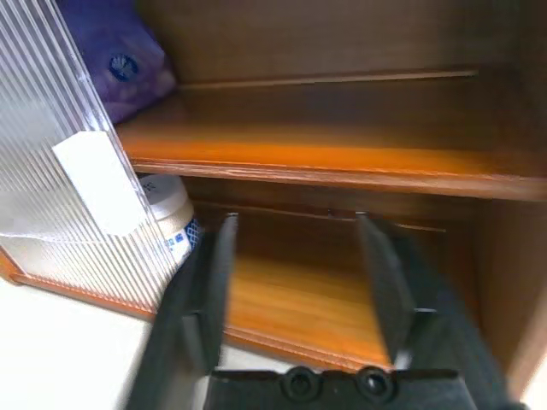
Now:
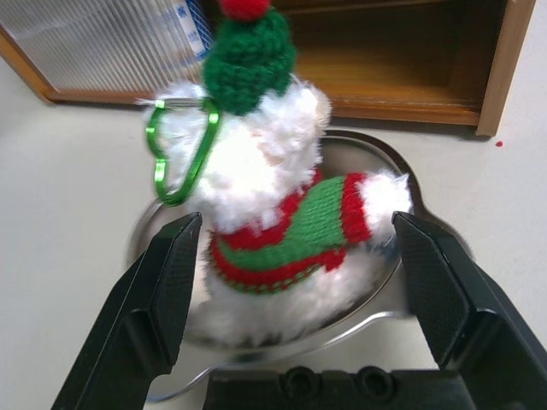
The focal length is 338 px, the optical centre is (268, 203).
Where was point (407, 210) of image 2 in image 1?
out of view
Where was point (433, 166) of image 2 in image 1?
out of view
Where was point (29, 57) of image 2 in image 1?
[4, 247]
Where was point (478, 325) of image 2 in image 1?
on the gripper
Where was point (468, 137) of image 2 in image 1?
out of view
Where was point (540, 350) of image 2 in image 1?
on the gripper
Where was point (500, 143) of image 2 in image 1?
out of view
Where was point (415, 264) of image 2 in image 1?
on the gripper
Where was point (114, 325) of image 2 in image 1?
on the gripper
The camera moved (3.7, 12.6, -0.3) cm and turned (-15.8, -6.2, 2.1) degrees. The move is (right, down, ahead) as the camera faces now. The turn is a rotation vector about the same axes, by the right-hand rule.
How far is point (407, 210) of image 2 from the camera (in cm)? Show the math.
Same point in image 1: out of view, so can't triangulate
Depth ≈ 14.3 cm
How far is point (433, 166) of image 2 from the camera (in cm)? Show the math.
Same point in image 1: out of view, so can't triangulate
Depth ≈ 21.4 cm
